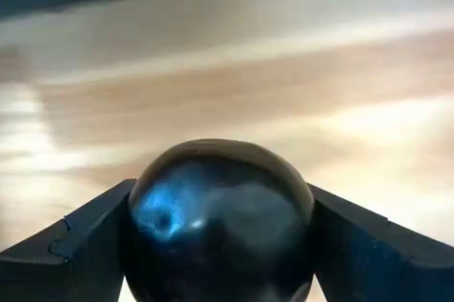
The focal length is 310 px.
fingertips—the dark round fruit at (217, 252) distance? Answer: 0.038 metres
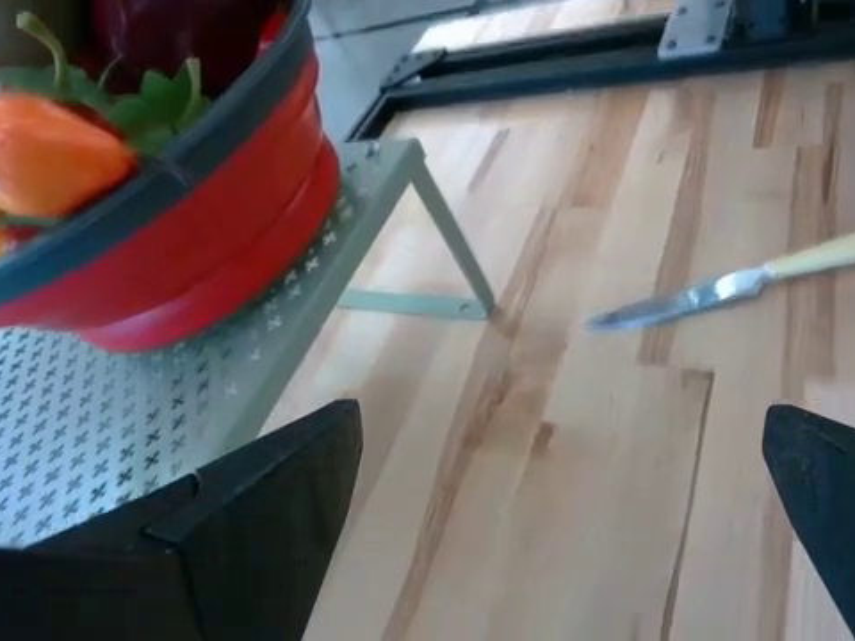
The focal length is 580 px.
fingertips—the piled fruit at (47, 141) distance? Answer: 0.150 metres
